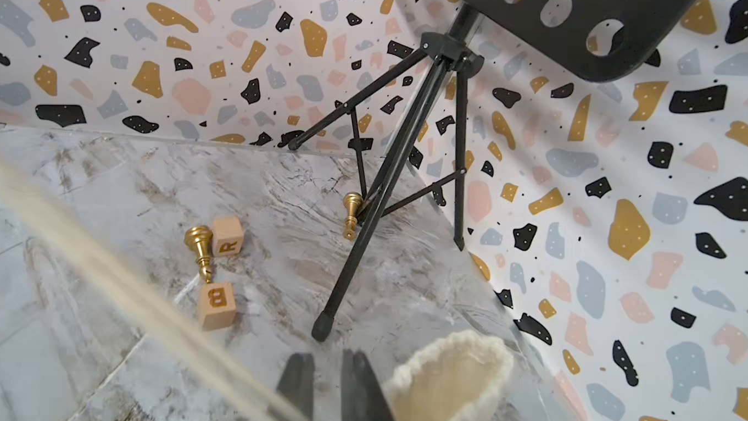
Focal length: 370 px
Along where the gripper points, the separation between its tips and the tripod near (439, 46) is 35.1 cm.
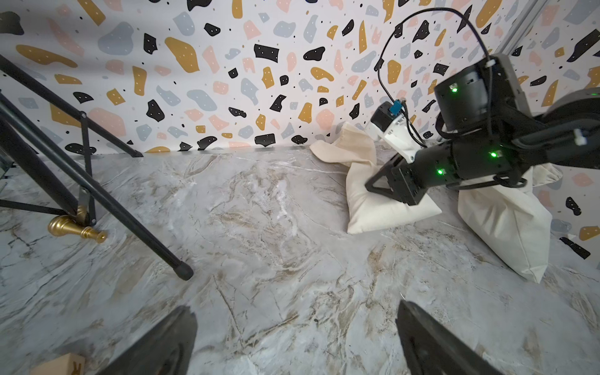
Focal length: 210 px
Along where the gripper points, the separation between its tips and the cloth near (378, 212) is 28.6 cm.
